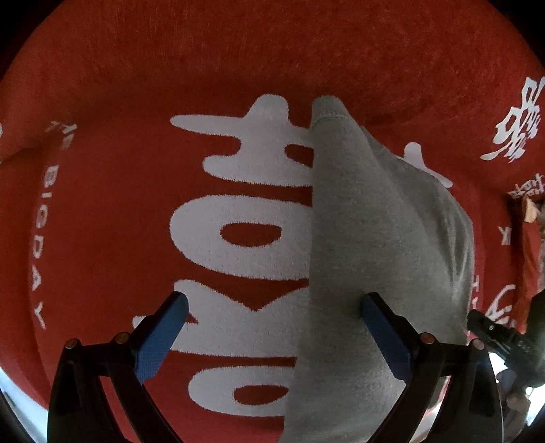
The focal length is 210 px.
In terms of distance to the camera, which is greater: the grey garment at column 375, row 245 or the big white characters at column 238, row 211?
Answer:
the big white characters
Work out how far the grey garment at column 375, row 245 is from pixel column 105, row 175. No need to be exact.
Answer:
24 cm
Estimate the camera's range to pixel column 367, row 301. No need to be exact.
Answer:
11 cm
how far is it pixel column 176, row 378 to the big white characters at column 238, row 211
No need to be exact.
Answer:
16 cm
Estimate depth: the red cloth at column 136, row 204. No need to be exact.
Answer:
15 cm
